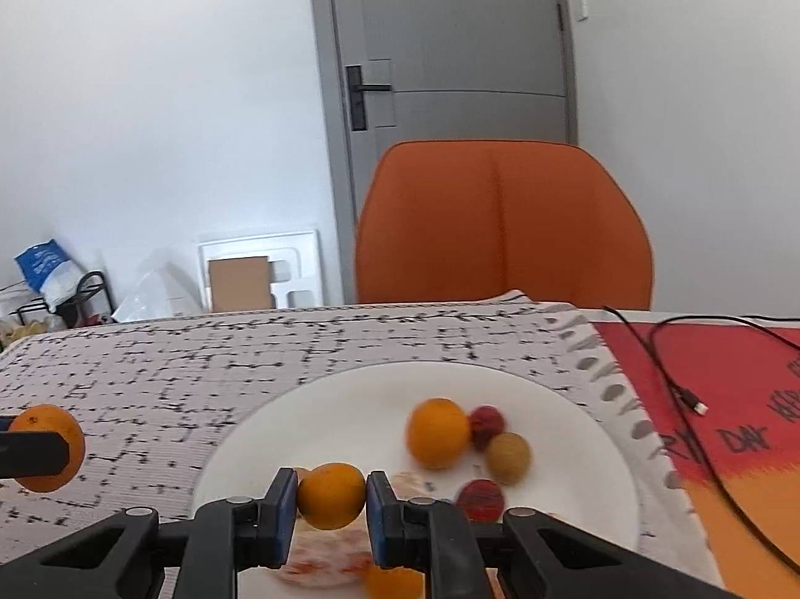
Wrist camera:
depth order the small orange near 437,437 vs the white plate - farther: The white plate.
